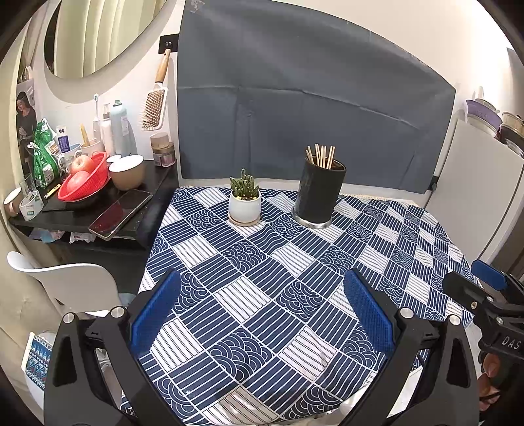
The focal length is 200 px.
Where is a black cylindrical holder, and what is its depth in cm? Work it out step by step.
Location: (318, 194)
Edge pixels: (299, 187), (337, 197)
Size in pixels = sqrt((337 - 299)^2 + (197 - 187)^2) = 39 px
Real size ≈ 9.9 cm
Depth = focal length * real size / size in pixels = 200 * 9.9 / 39 = 50.8 cm
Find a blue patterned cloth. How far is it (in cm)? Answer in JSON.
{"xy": [294, 279], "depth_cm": 37.6}
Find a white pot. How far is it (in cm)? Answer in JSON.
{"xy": [245, 204], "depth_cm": 45.0}
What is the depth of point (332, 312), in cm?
31.8
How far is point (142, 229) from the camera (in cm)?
37.3
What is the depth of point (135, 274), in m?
0.394
